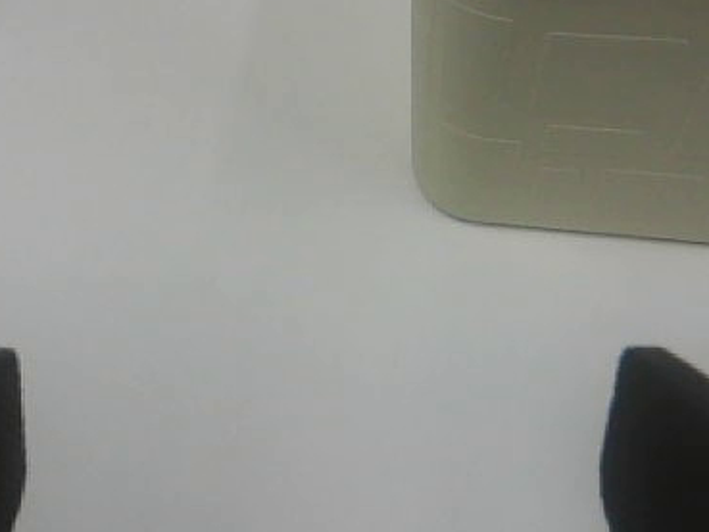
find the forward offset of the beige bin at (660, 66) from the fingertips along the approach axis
Around 22.3 cm.
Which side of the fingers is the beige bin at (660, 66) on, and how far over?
12.6 cm right.
